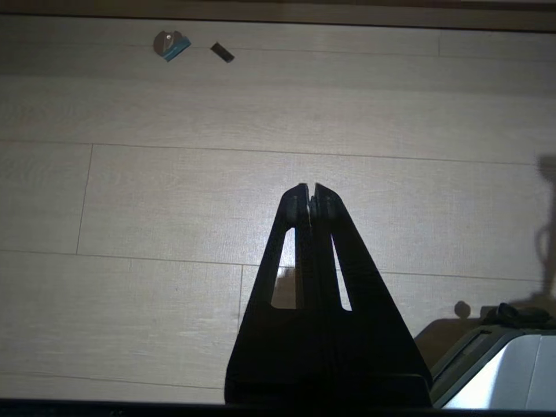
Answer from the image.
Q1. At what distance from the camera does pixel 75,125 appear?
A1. 686 millimeters

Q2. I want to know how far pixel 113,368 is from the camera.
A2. 606 millimeters

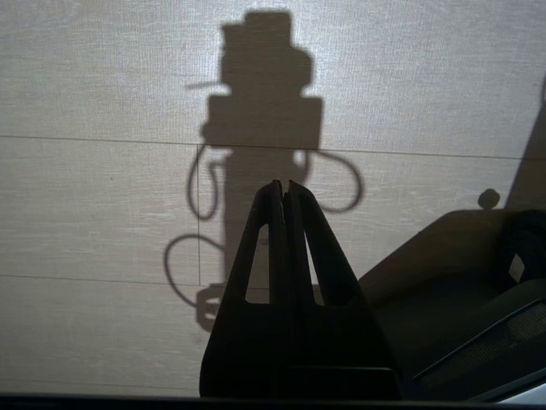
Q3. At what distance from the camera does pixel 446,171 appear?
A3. 461 millimeters

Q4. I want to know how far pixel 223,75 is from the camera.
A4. 408 millimeters

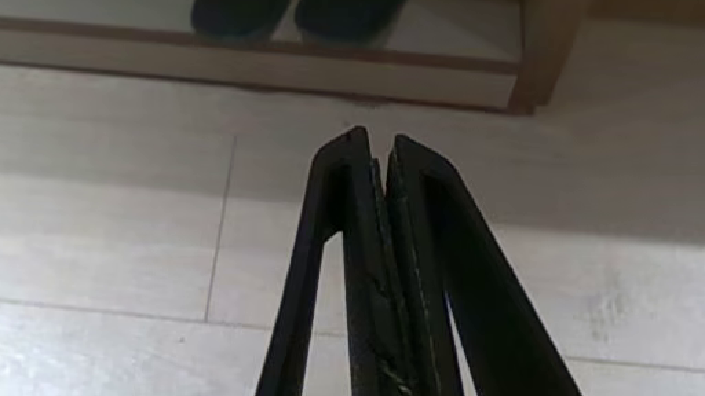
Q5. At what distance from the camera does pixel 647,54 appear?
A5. 949 millimeters

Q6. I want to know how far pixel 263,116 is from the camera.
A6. 879 millimeters

